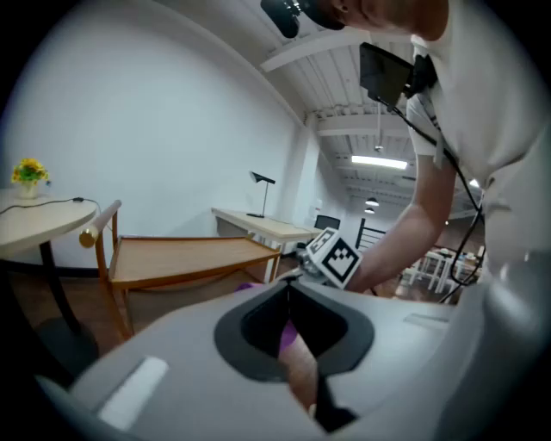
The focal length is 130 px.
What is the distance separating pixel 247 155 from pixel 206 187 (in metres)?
0.599

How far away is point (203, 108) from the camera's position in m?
0.849

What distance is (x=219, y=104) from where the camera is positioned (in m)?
0.946

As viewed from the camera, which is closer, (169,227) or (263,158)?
(169,227)

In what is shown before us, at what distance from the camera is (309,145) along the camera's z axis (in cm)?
193.6

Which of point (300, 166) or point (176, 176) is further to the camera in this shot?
point (300, 166)

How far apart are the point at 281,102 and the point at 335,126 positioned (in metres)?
1.034

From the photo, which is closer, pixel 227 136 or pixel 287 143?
pixel 227 136

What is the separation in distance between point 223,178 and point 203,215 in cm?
41.8

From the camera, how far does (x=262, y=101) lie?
1.284 metres

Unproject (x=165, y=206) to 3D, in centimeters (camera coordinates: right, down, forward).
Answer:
(-92.6, -10.8, 87.1)

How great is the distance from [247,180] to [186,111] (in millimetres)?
924

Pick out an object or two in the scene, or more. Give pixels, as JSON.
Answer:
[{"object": "shelf", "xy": [186, 256]}]

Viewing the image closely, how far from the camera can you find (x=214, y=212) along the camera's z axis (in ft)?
3.913

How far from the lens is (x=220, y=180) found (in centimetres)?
120.7

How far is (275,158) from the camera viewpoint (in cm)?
171.4

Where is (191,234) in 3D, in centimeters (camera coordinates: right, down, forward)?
(-82.8, 14.6, 110.2)

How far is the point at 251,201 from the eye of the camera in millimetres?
1568
